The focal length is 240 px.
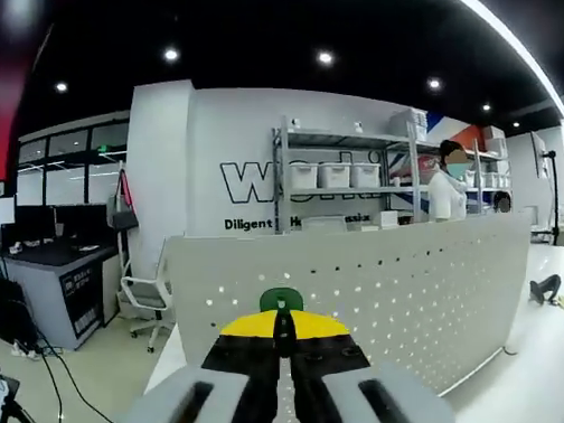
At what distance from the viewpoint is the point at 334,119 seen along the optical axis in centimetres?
278.0

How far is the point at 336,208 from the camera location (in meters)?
2.81

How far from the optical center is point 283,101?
2672mm

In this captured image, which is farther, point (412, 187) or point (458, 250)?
point (412, 187)

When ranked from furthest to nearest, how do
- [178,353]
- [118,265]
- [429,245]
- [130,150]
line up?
1. [130,150]
2. [118,265]
3. [178,353]
4. [429,245]

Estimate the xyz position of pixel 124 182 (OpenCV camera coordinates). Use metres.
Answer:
(-1.614, -0.274, 2.030)

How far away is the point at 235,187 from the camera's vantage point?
102.41 inches

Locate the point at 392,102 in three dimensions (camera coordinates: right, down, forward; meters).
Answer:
(1.617, -1.570, 2.914)

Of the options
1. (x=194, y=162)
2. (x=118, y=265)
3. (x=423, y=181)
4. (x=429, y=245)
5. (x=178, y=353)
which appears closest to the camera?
(x=429, y=245)

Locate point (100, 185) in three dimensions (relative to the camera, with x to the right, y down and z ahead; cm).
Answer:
(-264.2, -34.7, 267.8)

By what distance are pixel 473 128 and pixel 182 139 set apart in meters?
5.01

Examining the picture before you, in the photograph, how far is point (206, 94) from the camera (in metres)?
2.52

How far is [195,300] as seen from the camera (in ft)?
0.69

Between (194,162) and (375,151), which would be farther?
(375,151)

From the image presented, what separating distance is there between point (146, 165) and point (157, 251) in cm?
91.0

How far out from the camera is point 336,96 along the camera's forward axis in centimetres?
278.7

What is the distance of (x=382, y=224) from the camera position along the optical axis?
2441 mm

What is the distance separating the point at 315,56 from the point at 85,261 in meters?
3.28

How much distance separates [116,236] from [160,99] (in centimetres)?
159.5

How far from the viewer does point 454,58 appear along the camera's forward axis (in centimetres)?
202.1

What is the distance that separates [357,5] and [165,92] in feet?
7.46

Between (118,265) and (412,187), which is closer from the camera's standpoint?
(118,265)

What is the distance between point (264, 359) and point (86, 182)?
389.6cm
